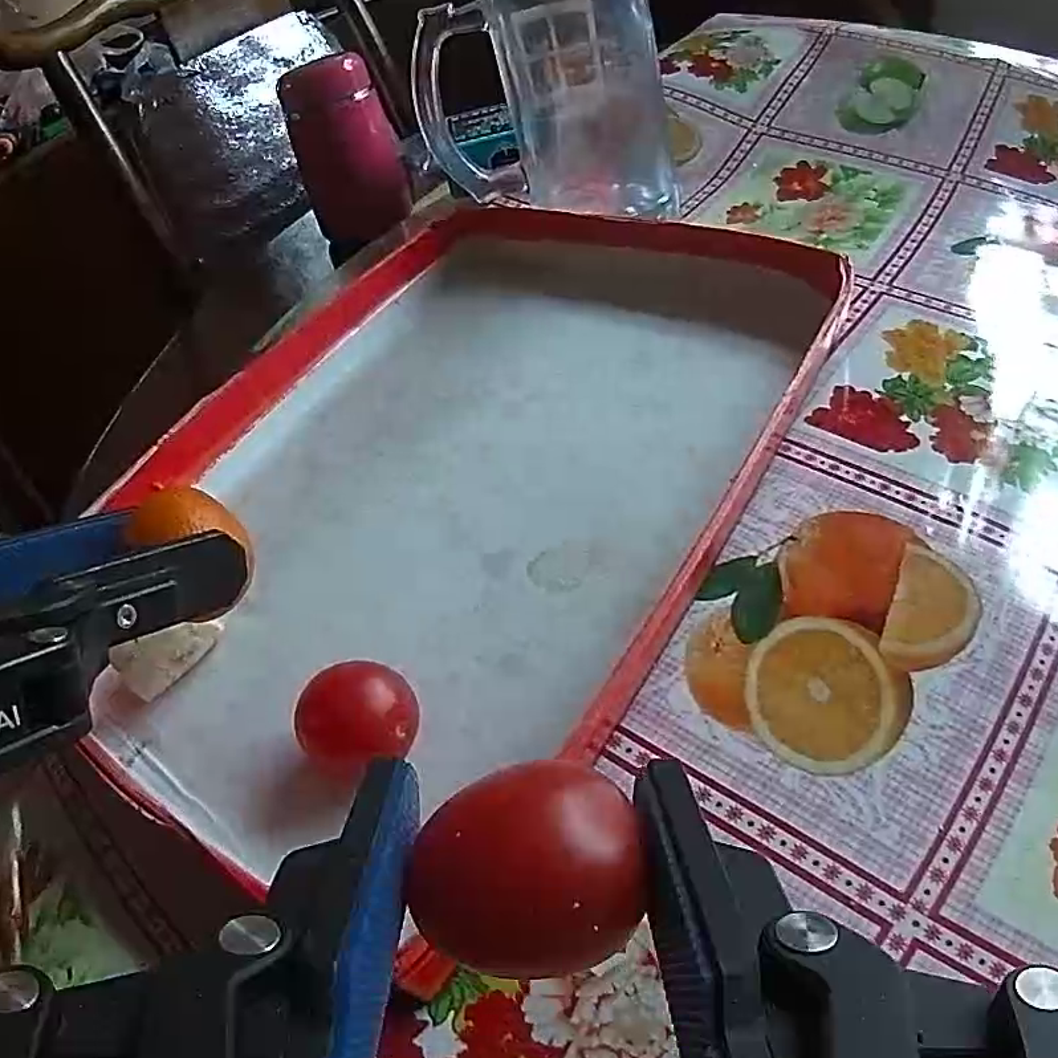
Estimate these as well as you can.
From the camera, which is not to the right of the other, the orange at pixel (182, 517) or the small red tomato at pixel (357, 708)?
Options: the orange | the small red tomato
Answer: the orange
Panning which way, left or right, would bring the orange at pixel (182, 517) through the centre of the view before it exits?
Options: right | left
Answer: left
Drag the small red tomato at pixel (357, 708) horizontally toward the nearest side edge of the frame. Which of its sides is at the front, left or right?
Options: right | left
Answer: left
